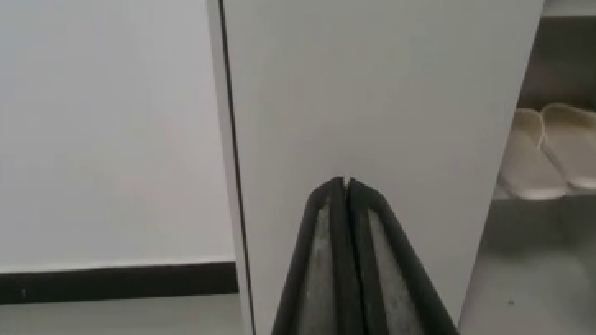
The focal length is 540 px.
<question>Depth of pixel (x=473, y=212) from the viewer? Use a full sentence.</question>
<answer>Pixel (x=473, y=212) has a depth from the camera of 50.5 centimeters.</answer>
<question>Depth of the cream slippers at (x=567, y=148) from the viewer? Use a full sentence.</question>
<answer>The cream slippers at (x=567, y=148) has a depth from the camera of 62.5 centimeters.</answer>
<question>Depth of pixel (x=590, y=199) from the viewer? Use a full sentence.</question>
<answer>Pixel (x=590, y=199) has a depth from the camera of 73.4 centimeters.</answer>
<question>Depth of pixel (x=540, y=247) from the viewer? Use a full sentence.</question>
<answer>Pixel (x=540, y=247) has a depth from the camera of 78.6 centimeters.</answer>
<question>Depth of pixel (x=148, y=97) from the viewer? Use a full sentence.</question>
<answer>Pixel (x=148, y=97) has a depth from the camera of 69.8 centimeters.</answer>
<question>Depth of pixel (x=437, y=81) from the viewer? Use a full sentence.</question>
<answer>Pixel (x=437, y=81) has a depth from the camera of 42.4 centimeters.</answer>
